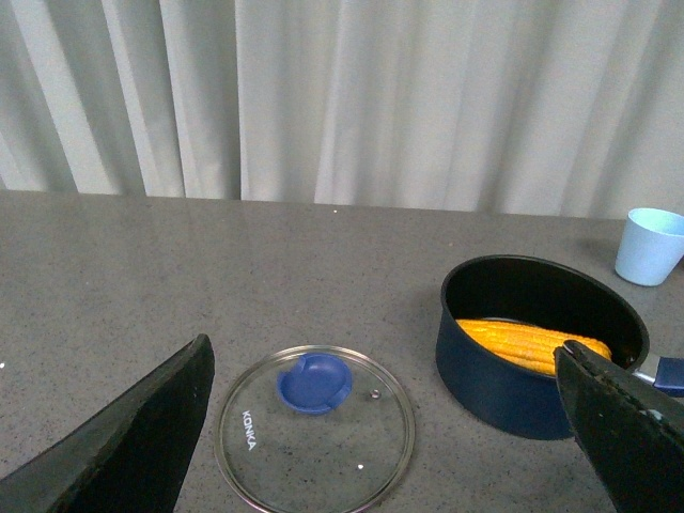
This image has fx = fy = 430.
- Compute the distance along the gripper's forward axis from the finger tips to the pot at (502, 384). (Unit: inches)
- 6.3 in.
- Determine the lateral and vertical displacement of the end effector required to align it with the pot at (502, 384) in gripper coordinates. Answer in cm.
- 11.6 cm right, 17.5 cm down.
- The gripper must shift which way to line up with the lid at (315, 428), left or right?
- Left.
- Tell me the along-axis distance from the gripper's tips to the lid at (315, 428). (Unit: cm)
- 16.1 cm.
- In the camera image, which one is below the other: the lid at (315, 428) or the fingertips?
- The lid at (315, 428).
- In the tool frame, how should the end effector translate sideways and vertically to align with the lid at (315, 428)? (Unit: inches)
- 1.2 in left, 8.9 in down.
